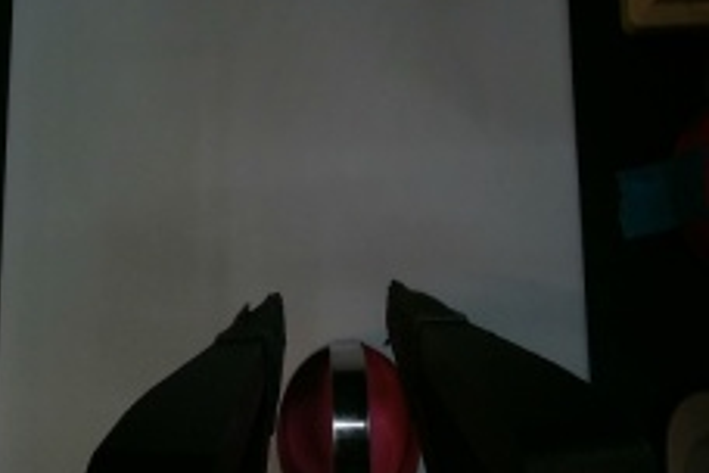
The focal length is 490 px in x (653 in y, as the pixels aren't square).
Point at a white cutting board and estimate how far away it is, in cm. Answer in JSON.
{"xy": [321, 85], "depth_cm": 21.7}
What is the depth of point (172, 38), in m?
0.22
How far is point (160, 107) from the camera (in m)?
0.22
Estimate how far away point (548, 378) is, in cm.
8.7
